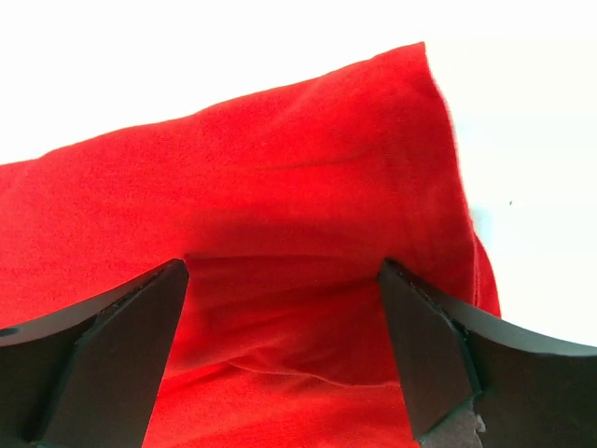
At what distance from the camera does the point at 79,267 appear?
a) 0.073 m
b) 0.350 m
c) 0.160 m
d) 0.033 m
c
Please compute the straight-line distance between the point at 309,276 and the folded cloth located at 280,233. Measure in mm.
22 mm
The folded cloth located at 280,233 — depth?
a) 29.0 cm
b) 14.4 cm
b
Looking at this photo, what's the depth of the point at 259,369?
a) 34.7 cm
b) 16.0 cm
b
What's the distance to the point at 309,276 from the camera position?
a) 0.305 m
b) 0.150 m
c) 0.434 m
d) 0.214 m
b
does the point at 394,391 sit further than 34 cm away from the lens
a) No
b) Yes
a
